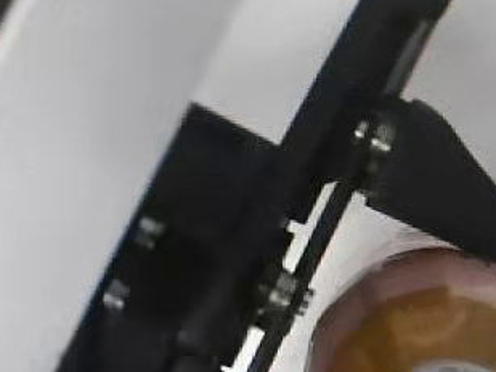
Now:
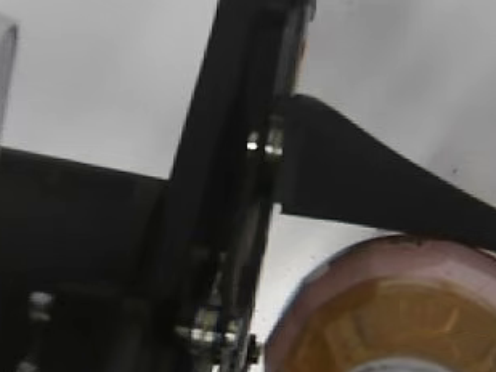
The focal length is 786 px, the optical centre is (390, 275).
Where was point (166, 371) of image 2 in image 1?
[235, 323]
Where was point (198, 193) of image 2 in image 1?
[303, 166]
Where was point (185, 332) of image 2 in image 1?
[264, 292]
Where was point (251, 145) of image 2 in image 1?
[358, 133]
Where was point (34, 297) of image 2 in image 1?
[143, 223]
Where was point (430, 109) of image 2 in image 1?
[481, 139]
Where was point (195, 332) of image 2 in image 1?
[273, 294]
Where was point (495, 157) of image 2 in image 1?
out of view
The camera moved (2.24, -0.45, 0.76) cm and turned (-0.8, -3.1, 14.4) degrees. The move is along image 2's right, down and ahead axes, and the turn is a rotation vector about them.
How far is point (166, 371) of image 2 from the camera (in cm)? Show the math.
In image 1: (235, 323)
Lens distortion: small
Corrected for the turn = (235, 323) rotated by (0.8, 3.1, -14.4) degrees = (294, 343)
Shift in x = 294 − 166 = 128 px
Pixels from centre = 294 − 390 = -96 px
Depth = (focal length × move right − pixels from centre × move ahead) / shift = (786 × 2.24 − (-96) × 0.76) / 128 = (1760.64 − (-72.96)) / 128 = 1833.6 / 128 = 14.3 cm
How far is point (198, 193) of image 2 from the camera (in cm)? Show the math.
In image 1: (303, 166)
Lens distortion: small
Corrected for the turn = (303, 166) rotated by (0.8, 3.1, -14.4) degrees = (320, 175)
Shift in x = 320 − 198 = 122 px
Pixels from centre = 320 − 390 = -70 px
Depth = (focal length × move right − pixels from centre × move ahead) / shift = (786 × 2.24 − (-70) × 0.76) / 122 = (1760.64 − (-53.2)) / 122 = 1813.84 / 122 = 14.9 cm
